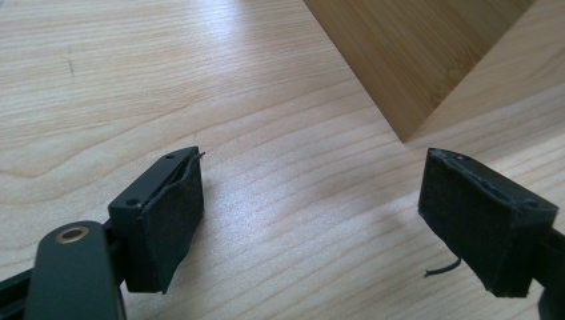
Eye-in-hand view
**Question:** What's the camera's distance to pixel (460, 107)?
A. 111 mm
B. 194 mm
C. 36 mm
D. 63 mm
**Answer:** A. 111 mm

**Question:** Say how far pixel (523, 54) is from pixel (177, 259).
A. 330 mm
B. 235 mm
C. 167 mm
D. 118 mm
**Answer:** D. 118 mm

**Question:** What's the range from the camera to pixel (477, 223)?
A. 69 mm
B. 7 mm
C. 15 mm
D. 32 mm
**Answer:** A. 69 mm

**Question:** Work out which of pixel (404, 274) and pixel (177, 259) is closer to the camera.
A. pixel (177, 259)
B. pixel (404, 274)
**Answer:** A. pixel (177, 259)

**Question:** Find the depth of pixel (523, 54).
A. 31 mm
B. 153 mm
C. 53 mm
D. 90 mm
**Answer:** D. 90 mm

